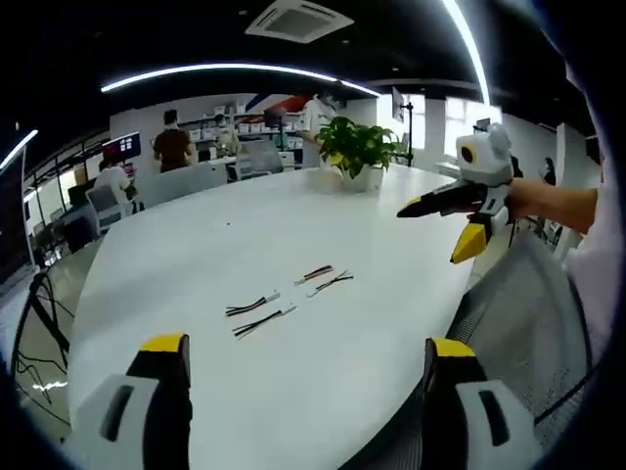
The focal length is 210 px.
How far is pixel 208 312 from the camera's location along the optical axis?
28.4cm

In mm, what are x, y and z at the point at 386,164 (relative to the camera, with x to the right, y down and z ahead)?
(323, -340, 813)

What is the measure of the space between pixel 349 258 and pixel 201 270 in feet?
1.017

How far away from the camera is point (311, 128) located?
4.717 ft

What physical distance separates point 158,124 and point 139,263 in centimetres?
485.8

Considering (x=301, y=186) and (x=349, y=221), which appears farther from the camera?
(x=301, y=186)

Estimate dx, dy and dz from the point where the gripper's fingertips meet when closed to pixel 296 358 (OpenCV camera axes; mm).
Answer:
(-17, 92, 100)

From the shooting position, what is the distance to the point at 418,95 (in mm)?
4152

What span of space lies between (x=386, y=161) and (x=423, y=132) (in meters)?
5.325

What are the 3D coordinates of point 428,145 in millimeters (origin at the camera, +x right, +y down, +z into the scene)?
(3168, -2638, 4535)

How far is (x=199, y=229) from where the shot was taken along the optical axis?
56.5 cm

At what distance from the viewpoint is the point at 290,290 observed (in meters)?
0.339

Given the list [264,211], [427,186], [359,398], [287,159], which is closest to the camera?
[359,398]

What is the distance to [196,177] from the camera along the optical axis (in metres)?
1.001

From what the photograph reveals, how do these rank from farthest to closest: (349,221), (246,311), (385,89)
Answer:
(385,89) → (349,221) → (246,311)

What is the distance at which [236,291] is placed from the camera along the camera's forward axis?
13.09 inches

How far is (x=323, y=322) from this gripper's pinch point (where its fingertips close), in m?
0.166

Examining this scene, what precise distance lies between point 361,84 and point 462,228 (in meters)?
6.108

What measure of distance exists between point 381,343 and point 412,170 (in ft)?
5.761

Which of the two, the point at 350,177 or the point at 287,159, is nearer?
the point at 350,177

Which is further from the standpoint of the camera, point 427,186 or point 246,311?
point 427,186

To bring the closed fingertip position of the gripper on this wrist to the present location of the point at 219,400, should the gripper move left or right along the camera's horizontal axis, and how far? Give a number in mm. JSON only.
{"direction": "left", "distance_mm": 101}

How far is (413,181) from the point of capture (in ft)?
3.814

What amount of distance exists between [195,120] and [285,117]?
2.214m

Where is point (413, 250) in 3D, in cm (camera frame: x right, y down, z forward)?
(23.7, 1.8, 44.6)

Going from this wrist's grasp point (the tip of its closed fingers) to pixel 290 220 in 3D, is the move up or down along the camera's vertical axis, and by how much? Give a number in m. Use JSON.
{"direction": "up", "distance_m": 0.113}

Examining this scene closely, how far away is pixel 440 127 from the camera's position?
4115 mm
